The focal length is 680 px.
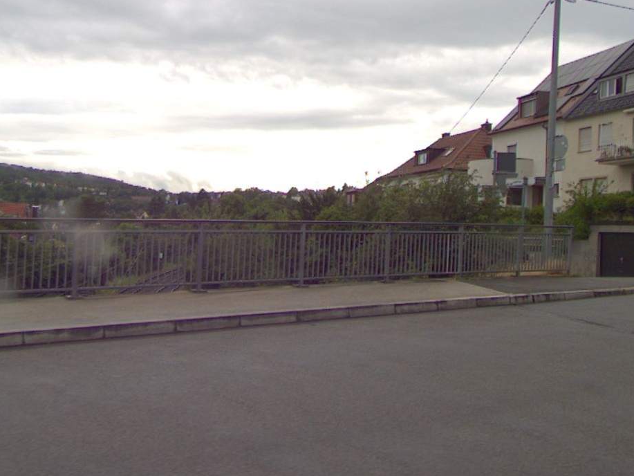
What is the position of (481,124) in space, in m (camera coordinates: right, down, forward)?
(13.88, -9.55, 62.51)

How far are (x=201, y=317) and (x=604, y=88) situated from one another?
1599 inches

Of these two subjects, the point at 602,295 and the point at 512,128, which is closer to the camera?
the point at 602,295

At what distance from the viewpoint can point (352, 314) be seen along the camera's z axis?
1091cm

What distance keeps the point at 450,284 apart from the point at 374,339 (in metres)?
5.59

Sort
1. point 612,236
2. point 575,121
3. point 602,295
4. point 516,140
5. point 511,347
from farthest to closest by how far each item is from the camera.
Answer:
point 516,140 > point 575,121 > point 612,236 > point 602,295 > point 511,347

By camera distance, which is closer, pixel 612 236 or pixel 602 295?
pixel 602 295

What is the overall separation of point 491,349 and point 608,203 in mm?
28043

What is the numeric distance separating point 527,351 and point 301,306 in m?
3.31

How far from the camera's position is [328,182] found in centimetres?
2545

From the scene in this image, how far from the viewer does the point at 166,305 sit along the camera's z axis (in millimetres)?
9704

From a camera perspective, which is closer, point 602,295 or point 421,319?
point 421,319

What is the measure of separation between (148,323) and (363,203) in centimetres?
1591

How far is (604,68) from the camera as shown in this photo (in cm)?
4597

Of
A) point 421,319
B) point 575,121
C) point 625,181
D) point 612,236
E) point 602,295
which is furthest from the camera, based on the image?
point 575,121

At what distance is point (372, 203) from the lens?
23201mm

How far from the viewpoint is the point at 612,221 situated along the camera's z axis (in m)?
32.7

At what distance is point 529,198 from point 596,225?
1477cm

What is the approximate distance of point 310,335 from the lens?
28.6 feet

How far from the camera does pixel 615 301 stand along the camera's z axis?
13827 mm

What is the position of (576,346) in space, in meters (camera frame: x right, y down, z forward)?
(2.96, 1.20, 8.74)

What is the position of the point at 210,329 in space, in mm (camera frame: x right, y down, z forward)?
(-1406, 1153, 8832)

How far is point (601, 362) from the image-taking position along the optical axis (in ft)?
25.9
